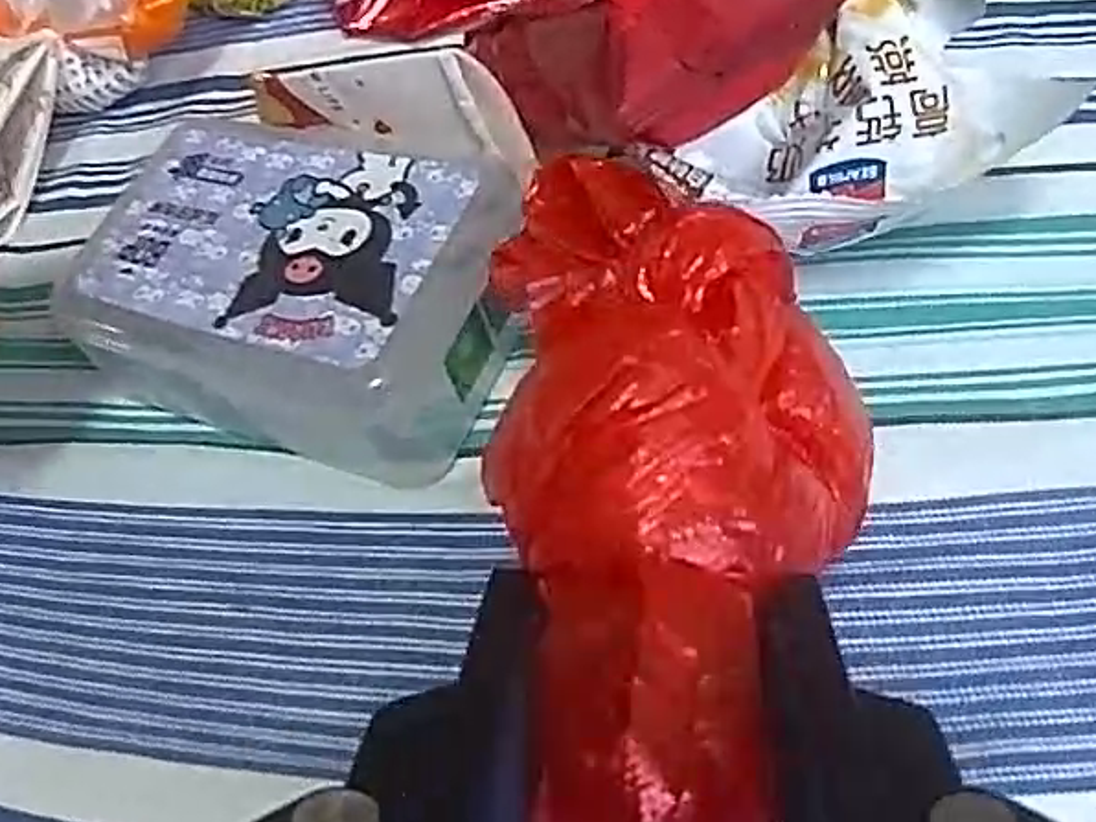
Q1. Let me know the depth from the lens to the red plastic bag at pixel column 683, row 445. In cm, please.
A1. 11.4

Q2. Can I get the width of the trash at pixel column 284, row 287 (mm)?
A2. 61

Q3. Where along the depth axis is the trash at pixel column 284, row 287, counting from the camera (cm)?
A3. 19.6

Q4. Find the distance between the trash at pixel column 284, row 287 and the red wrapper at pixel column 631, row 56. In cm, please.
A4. 8.4

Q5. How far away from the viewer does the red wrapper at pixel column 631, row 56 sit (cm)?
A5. 15.1

